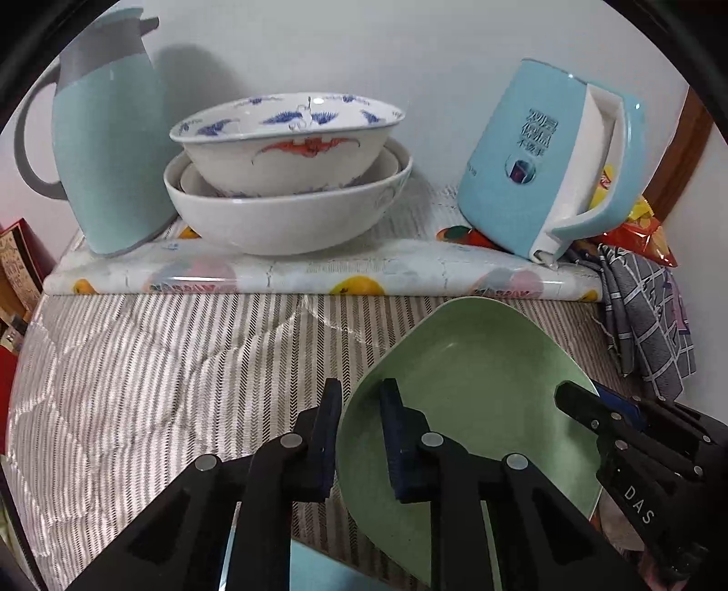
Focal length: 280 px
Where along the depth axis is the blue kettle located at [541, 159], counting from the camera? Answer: around 17.1cm
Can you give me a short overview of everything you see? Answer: I see a green dish between my black gripper fingers and another black robotic gripper on the right, above a striped, quilted cloth. Behind it, a rolled-up printed sheet lies across the cloth, with stacked white bowls between a blue-green pitcher and a light blue kettle. A colorful snack packet and a dark checked cloth are on the right, and part of a light blue item shows at the bottom.
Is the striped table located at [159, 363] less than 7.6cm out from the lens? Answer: nope
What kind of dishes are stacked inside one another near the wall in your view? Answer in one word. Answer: Bowls
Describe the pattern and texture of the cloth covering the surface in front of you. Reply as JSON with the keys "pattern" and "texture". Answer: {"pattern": "striped", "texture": "quilted"}
